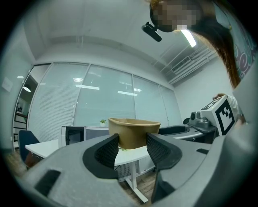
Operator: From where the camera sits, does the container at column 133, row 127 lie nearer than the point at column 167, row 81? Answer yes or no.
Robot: Yes
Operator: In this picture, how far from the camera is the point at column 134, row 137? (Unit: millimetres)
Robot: 89 millimetres
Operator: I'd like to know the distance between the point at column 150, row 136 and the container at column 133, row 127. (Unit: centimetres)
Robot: 3.0 centimetres
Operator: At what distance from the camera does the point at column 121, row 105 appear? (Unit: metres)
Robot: 1.110 metres
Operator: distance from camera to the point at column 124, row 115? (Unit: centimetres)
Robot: 108.0 centimetres
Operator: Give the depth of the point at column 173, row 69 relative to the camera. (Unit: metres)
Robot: 1.934 metres
